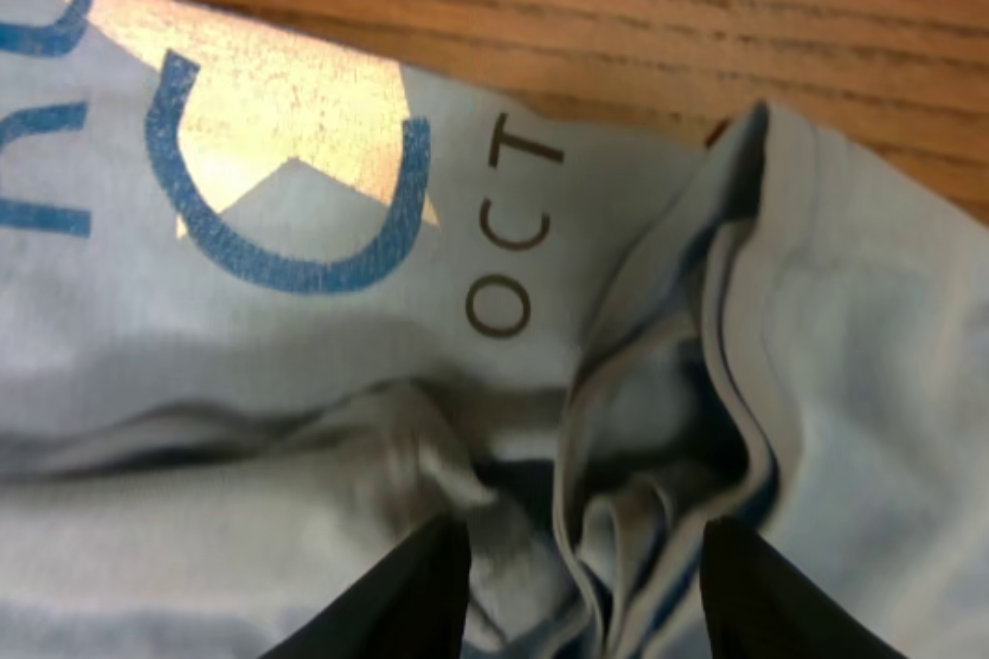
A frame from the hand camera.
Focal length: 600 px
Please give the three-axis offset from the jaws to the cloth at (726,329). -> 2.9 centimeters to the right, 2.1 centimeters up and 3.7 centimeters forward.
